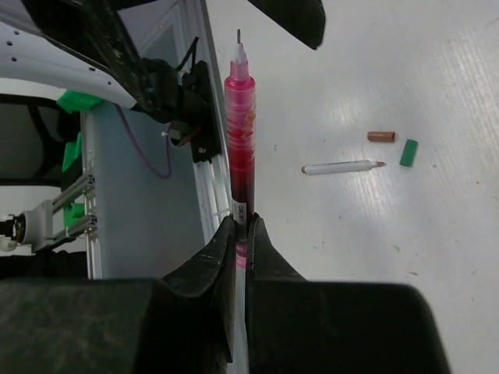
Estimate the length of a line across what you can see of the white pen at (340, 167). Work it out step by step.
Physical span ≈ 11.3 cm
Edge pixels: (302, 171), (384, 163)
Apparent span = √((384 − 302)² + (171 − 163)²) = 82 px
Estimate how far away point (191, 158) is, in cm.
61.0
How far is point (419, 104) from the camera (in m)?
0.357
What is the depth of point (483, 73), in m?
0.320
